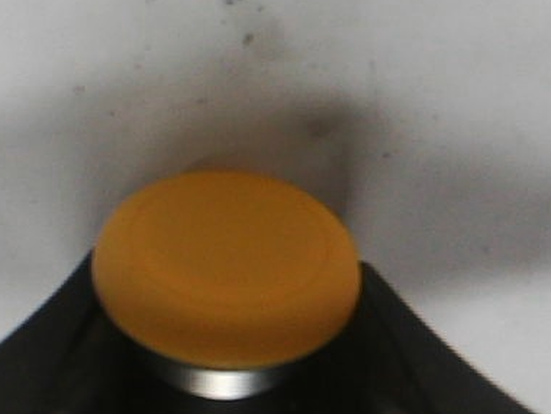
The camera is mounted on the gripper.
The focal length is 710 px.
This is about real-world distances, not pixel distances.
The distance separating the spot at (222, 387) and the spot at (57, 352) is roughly 2.9 centimetres.
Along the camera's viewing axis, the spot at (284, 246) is 10.6 centimetres out.
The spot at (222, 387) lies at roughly 10.5 centimetres from the camera.
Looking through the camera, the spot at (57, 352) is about 8.4 centimetres away.
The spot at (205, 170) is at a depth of 11.8 centimetres.
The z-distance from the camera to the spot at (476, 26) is 11.2 centimetres.
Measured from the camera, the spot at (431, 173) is 12.6 centimetres away.
